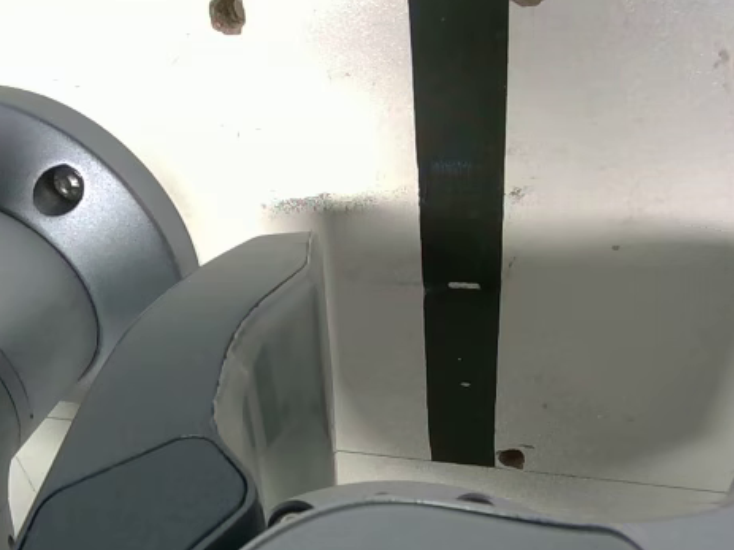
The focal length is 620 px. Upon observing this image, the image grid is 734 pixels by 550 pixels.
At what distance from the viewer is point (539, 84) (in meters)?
0.136

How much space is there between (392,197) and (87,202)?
77 millimetres

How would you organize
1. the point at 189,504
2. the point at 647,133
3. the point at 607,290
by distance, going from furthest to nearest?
1. the point at 607,290
2. the point at 647,133
3. the point at 189,504

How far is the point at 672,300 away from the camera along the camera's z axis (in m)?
0.157

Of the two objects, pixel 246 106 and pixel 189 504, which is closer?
pixel 189 504

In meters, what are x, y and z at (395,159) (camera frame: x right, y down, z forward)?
(0.006, -0.027, 0.150)

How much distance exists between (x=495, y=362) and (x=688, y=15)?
9.4cm

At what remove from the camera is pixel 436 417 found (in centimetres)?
19.3

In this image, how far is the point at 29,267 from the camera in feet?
0.475

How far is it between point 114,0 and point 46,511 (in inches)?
4.70

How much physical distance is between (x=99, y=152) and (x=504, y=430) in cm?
14.0

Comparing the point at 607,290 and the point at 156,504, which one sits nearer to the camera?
the point at 156,504

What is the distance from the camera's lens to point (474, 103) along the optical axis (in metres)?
0.140

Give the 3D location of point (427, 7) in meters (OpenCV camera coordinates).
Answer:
(0.012, -0.055, 0.131)

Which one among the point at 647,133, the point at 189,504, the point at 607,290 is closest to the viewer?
the point at 189,504

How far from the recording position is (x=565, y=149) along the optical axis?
14.2cm

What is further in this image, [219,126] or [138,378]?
[219,126]

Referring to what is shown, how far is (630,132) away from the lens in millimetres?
138

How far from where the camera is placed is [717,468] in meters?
0.184

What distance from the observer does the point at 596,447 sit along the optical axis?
18.7cm

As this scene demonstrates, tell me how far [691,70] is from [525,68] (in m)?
0.032

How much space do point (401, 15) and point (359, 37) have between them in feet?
0.033

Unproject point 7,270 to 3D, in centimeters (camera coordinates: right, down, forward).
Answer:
(-8.5, -0.1, 13.9)
